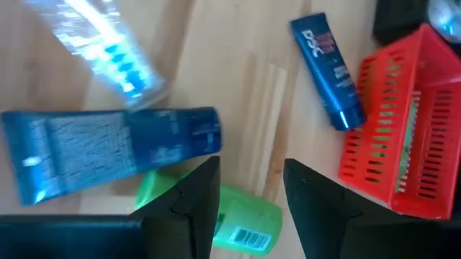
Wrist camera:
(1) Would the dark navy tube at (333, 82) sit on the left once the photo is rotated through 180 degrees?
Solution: yes
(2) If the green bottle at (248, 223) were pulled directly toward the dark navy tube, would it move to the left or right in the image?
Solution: right
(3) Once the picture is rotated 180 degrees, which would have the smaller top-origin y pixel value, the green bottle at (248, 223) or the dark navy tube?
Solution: the green bottle
